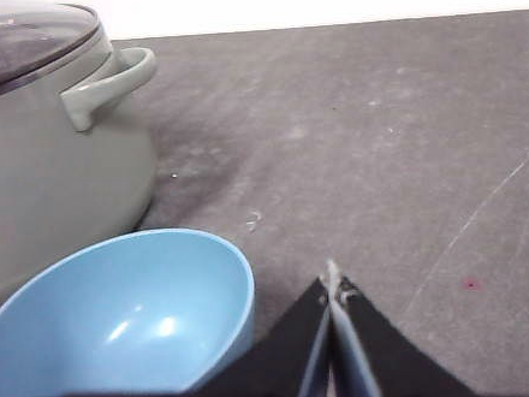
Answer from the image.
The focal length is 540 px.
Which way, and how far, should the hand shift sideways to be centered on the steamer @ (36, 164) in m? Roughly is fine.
left: 0.16
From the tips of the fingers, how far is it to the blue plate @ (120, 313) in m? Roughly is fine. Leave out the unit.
0.19
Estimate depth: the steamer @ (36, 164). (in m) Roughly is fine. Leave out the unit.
0.29
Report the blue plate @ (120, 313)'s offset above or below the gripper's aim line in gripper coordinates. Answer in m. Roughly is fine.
down: 0.09
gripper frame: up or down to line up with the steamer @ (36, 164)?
down
